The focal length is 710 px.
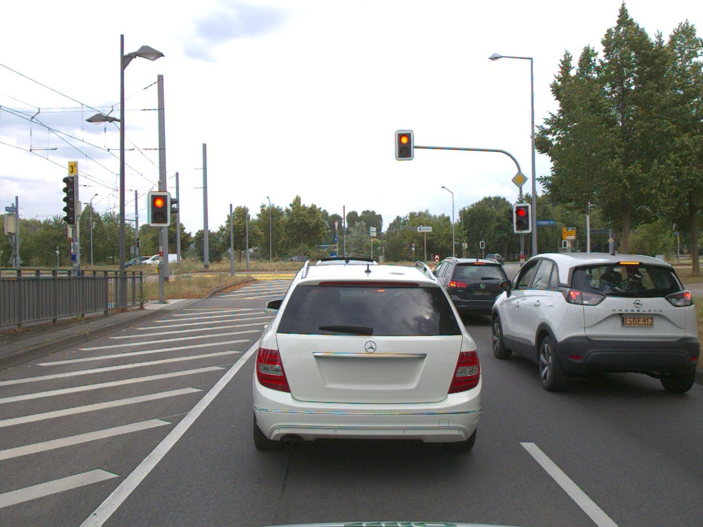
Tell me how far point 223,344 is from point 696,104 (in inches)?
1358

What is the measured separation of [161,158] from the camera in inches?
1194

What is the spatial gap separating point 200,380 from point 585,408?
4504 mm

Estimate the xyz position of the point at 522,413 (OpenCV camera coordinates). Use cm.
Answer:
(171, 143, 709)

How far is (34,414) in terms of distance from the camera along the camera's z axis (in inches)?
270

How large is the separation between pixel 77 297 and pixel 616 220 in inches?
1334

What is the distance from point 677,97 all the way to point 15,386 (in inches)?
1263

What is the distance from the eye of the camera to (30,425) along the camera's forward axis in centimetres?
641

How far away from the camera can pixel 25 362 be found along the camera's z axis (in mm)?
9961

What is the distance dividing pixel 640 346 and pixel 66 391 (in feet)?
20.8

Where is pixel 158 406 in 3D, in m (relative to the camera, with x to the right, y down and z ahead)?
(-1.95, 1.38, 7.22)

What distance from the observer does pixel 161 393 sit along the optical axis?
7.77 metres

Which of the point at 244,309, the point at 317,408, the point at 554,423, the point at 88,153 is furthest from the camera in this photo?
the point at 88,153

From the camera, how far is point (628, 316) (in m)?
7.81

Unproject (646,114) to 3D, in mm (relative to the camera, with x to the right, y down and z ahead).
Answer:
(14304, -6907, 34203)

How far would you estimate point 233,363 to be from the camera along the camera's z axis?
32.6 ft

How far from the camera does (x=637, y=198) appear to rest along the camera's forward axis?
3118 centimetres

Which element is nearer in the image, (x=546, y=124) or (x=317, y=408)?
(x=317, y=408)

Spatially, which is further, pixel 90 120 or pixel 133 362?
pixel 90 120

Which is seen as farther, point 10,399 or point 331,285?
point 10,399

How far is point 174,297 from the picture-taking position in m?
23.4

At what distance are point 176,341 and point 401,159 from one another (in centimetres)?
1393

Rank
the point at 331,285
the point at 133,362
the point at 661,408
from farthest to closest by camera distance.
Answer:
the point at 133,362 > the point at 661,408 > the point at 331,285
